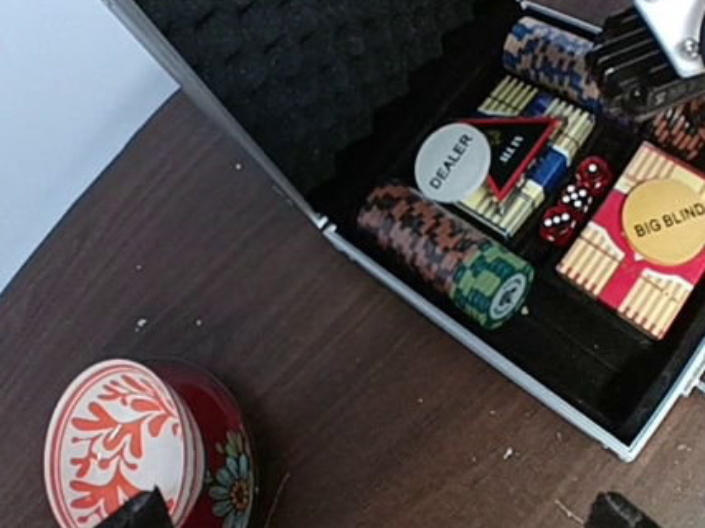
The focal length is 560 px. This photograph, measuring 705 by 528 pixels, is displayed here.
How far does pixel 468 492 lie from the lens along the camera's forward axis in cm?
26.6

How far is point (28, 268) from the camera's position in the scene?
0.479 metres

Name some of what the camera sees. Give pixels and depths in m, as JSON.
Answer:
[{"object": "red saucer", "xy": [142, 466], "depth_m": 0.320}, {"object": "white DEALER disc", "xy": [453, 160], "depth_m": 0.301}]

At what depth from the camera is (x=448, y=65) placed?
12.62 inches

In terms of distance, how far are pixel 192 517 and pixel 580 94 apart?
34.3cm

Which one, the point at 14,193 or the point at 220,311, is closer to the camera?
the point at 220,311

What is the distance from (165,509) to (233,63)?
172 millimetres

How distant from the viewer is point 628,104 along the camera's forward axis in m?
0.167

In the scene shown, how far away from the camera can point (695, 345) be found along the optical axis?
0.713ft

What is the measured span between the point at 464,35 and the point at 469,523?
284 millimetres

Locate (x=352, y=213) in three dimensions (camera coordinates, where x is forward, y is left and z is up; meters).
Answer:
(0.312, 0.000, 0.028)

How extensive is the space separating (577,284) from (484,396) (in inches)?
2.99

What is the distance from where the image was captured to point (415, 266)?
28.8cm

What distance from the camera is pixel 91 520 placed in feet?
0.932

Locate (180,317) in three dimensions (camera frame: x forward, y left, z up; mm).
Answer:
(380, 121, -38)

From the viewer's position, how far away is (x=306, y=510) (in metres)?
0.294

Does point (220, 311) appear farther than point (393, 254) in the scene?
Yes
